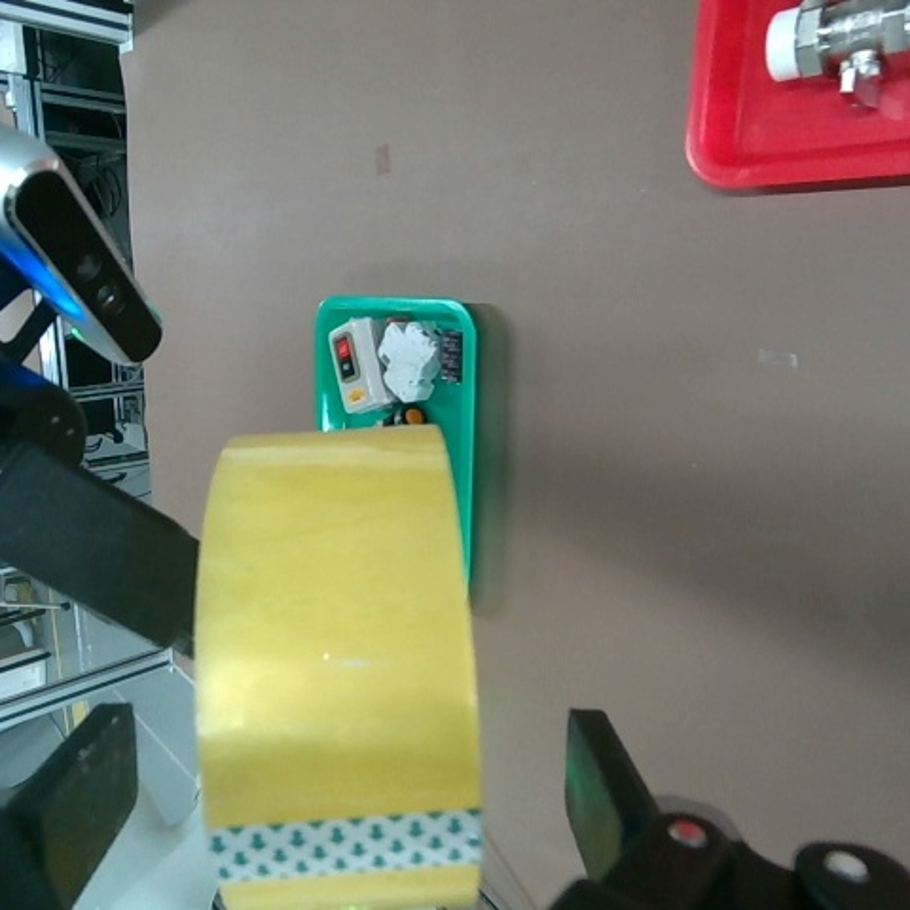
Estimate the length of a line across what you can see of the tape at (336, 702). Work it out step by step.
Actual span ≈ 5.6 cm
Edges: (197, 677), (472, 664)
Span in pixels = √((472 - 197)² + (677 - 664)²) = 275 px
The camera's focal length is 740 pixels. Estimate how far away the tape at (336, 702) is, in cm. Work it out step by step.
Distance from the camera = focal length · actual span / span in pixels = 740 · 5.6 / 275 = 15.1 cm
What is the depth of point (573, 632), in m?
0.72
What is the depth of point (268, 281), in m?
1.01
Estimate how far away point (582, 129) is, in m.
0.62
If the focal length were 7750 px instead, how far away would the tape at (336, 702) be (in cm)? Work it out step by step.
Distance from the camera = focal length · actual span / span in pixels = 7750 · 5.6 / 275 = 157.8 cm
